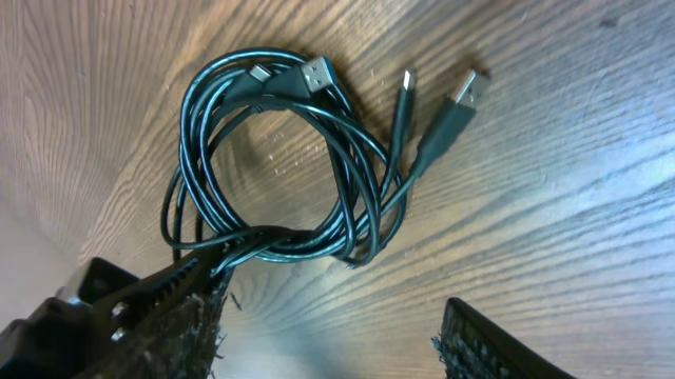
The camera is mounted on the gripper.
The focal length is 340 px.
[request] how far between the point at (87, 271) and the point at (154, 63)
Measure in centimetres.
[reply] A string stretched from the point at (87, 271) to the point at (154, 63) would measure 14.4cm.
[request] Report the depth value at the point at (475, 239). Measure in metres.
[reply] The depth of the point at (475, 239) is 0.184m.
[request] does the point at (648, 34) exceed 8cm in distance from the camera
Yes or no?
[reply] yes
